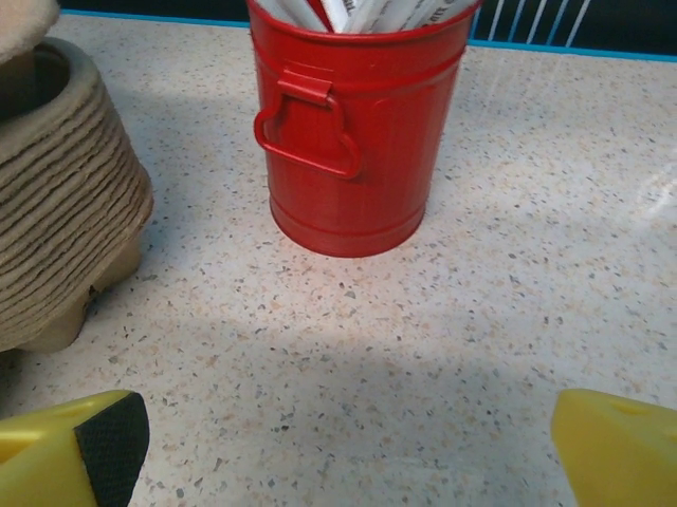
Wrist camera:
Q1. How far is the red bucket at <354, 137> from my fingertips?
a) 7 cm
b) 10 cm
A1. b

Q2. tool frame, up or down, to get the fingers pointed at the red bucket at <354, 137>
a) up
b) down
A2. a

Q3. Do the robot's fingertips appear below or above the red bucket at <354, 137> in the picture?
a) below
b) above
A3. a

